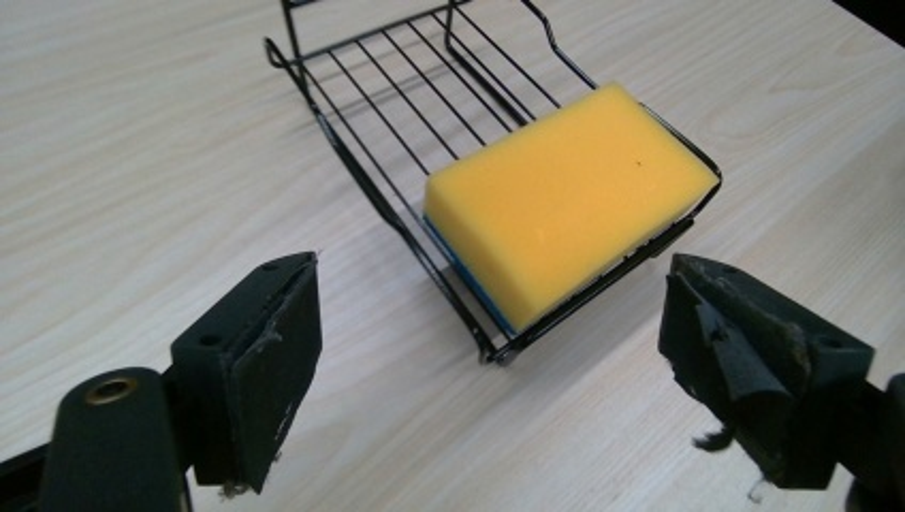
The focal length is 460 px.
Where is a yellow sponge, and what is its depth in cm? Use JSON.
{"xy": [547, 205], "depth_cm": 18.8}
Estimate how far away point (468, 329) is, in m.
0.224
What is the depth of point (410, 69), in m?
0.308
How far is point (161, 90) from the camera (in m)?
0.279
